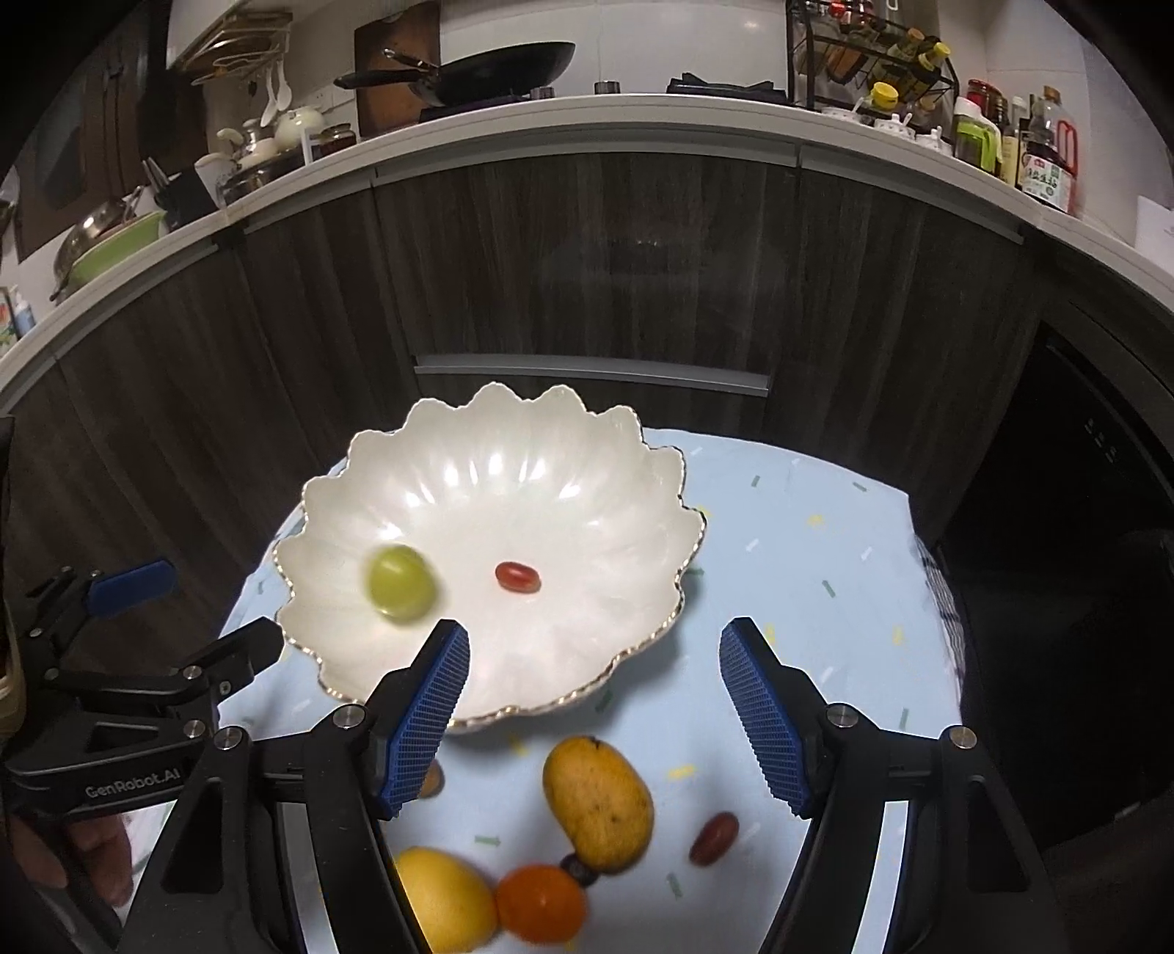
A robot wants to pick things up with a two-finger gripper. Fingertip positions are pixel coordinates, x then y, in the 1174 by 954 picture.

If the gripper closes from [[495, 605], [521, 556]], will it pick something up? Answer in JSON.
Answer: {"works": true}

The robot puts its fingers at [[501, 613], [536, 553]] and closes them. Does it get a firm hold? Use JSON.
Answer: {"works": true}

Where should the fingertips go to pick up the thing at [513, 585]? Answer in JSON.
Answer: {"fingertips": [[511, 603], [527, 561]]}

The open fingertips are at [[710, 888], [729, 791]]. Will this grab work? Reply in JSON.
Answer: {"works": true}

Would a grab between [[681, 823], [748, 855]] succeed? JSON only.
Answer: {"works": true}

